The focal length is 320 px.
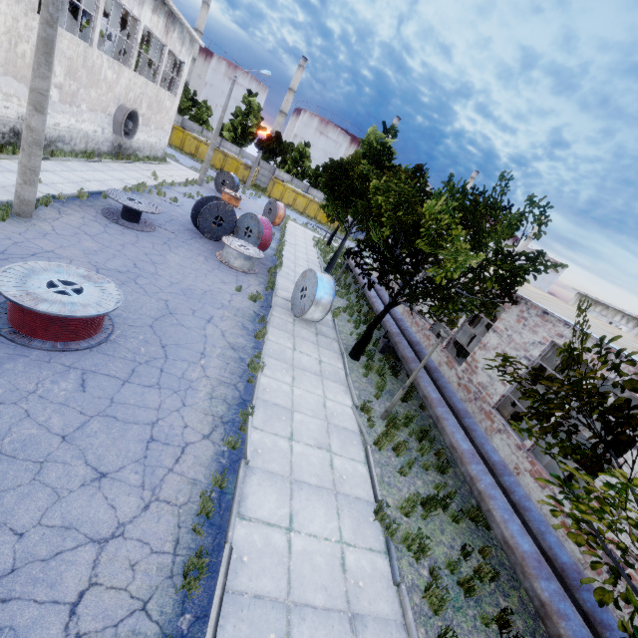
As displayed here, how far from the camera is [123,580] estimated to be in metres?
3.90

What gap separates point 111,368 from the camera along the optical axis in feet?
21.5

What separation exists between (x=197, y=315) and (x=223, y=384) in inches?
120

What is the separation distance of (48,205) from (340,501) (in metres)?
13.6

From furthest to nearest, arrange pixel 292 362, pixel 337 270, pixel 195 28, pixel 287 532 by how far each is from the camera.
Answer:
1. pixel 195 28
2. pixel 337 270
3. pixel 292 362
4. pixel 287 532

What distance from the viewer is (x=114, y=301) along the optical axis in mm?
6984

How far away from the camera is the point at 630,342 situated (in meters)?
11.2

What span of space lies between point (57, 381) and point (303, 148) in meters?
52.9

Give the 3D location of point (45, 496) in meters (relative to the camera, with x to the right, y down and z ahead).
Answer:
(-3.64, 2.36, 4.24)

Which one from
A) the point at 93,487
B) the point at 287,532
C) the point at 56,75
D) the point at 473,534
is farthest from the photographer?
the point at 56,75

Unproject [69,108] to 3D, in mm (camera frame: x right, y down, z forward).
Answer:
(-12647, -10678, 16156)

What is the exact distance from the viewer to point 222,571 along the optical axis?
434cm

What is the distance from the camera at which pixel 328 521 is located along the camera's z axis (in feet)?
19.4

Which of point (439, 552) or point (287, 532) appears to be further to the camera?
point (439, 552)

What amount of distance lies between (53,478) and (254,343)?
19.6 feet

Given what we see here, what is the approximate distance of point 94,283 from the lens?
7.21 meters

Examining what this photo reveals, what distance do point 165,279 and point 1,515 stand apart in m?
7.97

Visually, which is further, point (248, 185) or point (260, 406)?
point (248, 185)

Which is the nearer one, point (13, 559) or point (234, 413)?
point (13, 559)

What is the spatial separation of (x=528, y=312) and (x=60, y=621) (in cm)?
1404

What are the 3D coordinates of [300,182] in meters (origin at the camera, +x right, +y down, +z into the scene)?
(-2.94, -21.66, 50.78)

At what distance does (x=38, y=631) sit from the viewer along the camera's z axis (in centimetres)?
327

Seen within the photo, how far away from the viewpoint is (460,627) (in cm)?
539
